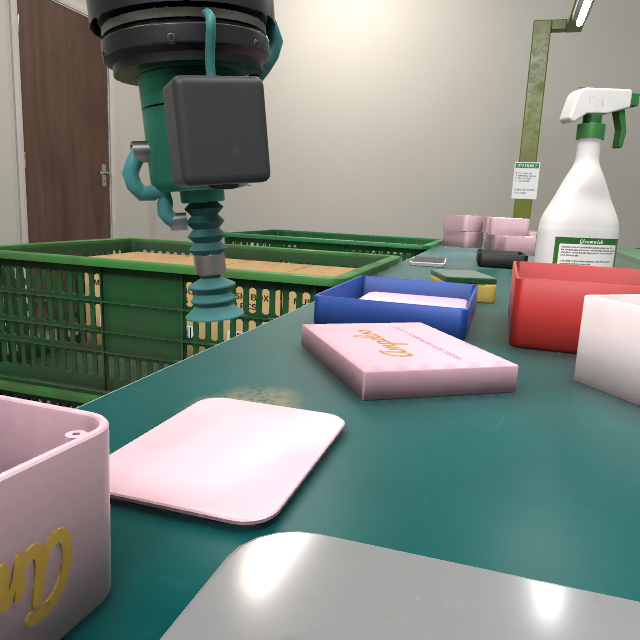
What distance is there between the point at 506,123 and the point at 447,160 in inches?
16.90

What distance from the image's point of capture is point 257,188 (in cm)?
439.1

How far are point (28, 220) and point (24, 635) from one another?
381.4 cm

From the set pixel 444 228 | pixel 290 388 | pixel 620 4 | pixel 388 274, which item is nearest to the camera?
pixel 290 388

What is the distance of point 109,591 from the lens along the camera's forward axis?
0.549ft

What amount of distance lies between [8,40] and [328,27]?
200.3cm

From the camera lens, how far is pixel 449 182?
3.97 meters

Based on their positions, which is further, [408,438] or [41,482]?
[408,438]

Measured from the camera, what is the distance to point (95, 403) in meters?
0.32

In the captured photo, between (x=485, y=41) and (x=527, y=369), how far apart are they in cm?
390.5

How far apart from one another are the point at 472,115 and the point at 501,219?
2.39 meters

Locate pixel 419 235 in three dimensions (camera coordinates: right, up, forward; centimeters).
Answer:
(69.3, 58.8, 409.3)

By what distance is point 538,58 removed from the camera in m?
2.37

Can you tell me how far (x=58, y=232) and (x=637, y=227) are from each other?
11.994ft

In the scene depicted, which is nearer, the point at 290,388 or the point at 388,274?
the point at 290,388

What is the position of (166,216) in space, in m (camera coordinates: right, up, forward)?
(-0.061, 0.041, 0.235)

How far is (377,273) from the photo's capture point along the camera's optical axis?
1026 millimetres

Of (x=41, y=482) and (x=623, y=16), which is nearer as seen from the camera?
(x=41, y=482)

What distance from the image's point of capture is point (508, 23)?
370.7 cm

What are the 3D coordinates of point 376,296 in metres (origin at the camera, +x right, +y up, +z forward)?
(0.064, 0.027, 0.665)

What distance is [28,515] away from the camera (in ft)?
0.43

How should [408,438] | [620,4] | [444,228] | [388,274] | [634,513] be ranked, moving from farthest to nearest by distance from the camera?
[620,4], [444,228], [388,274], [408,438], [634,513]

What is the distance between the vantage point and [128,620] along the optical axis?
15.6cm
